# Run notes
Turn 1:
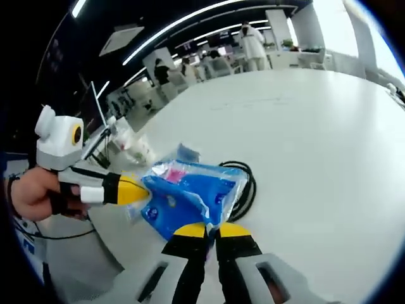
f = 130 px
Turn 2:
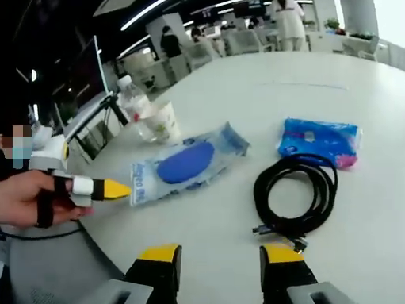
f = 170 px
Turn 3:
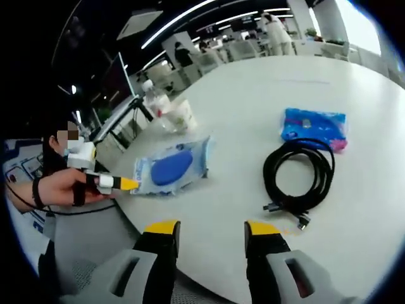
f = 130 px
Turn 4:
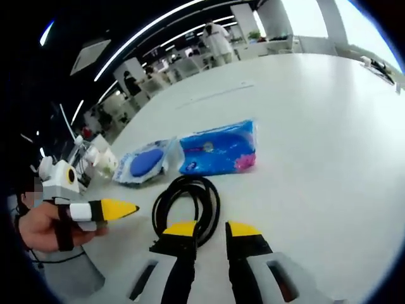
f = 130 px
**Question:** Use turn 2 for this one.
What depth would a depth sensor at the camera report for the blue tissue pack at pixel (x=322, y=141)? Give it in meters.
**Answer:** 0.217

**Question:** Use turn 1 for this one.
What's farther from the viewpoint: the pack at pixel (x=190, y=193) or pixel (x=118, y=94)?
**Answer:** pixel (x=118, y=94)

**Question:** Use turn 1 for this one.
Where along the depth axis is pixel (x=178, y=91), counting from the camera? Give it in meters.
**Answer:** 2.737

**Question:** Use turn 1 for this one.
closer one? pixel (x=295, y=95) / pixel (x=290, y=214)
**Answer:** pixel (x=290, y=214)

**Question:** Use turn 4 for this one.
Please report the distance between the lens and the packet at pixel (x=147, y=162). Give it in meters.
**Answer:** 0.284

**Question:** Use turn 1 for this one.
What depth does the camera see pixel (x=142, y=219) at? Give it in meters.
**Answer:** 0.235

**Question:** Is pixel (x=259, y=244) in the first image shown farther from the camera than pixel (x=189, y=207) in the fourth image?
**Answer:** no

